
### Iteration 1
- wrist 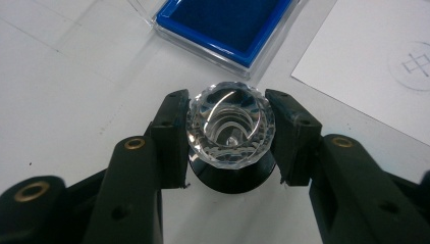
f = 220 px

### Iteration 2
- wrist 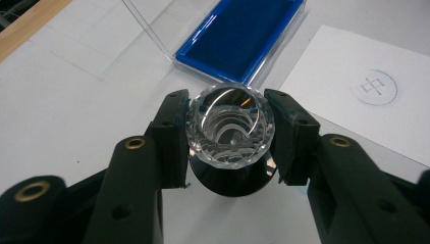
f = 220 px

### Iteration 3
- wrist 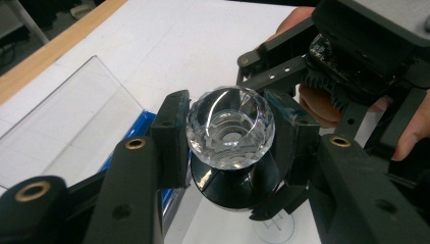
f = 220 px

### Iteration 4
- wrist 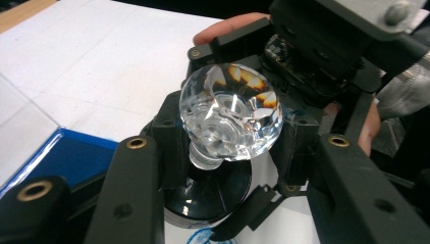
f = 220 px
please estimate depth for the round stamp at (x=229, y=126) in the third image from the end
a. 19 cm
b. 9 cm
b
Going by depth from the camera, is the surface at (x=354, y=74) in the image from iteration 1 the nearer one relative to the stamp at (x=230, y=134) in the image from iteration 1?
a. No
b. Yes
a
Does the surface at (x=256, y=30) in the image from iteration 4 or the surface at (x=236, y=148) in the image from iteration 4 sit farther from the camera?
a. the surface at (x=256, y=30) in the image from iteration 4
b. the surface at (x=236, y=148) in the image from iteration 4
a
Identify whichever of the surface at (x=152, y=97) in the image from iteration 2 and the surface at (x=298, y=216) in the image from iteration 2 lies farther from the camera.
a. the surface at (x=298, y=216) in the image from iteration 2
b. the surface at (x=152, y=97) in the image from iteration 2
b
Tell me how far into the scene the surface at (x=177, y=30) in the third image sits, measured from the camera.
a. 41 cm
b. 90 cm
a
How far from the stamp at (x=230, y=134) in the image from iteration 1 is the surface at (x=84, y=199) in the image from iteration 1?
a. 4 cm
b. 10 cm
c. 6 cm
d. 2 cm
c
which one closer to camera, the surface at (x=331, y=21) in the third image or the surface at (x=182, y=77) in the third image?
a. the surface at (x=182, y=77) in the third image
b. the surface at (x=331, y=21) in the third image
b
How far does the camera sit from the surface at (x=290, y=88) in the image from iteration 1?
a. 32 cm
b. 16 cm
b
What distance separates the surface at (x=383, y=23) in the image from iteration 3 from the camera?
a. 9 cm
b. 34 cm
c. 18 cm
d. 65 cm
a
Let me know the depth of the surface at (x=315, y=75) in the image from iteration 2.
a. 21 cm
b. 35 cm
a
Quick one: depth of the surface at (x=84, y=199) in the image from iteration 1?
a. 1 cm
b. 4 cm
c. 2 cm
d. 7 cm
d
